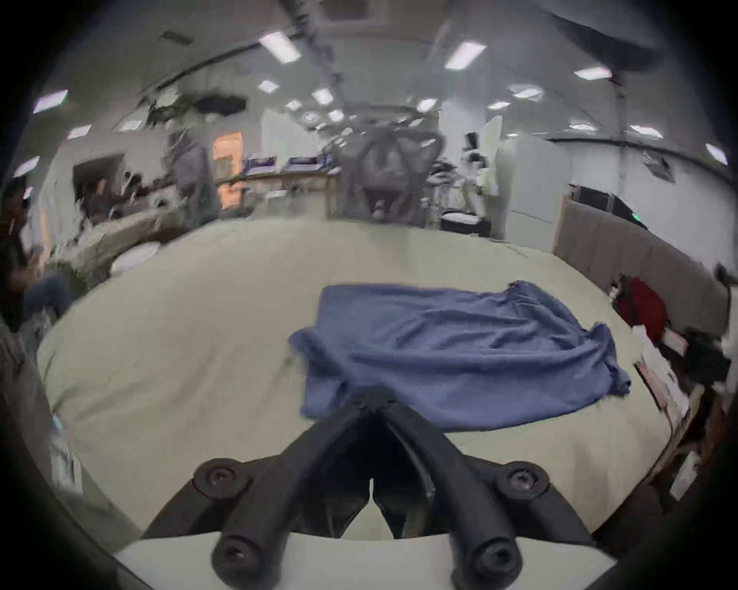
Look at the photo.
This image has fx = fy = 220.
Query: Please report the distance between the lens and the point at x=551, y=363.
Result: 10.3 inches
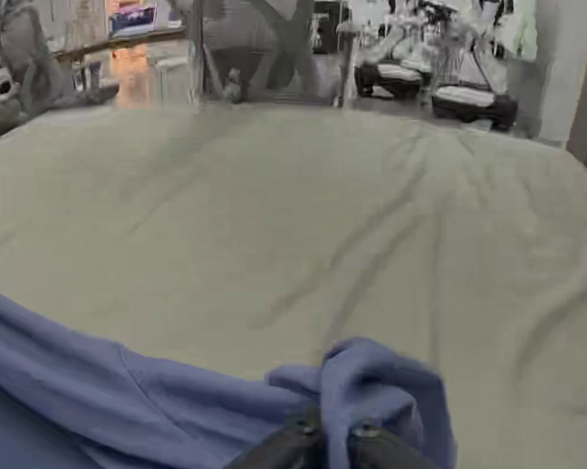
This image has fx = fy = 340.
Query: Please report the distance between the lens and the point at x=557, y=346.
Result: 10.5 inches
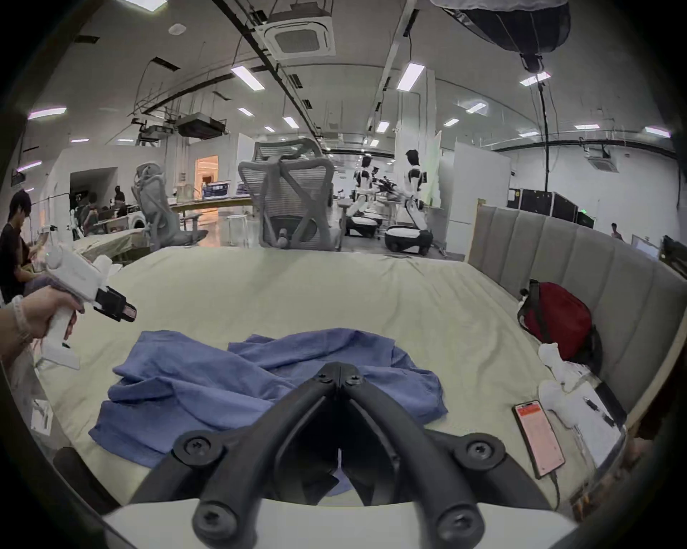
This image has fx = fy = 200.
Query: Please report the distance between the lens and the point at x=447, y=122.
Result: 194.5 inches
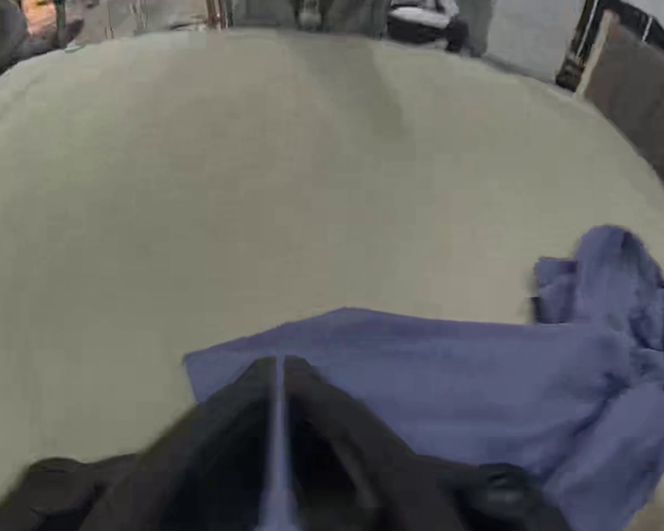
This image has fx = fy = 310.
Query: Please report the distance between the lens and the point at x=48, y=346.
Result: 6.4 inches
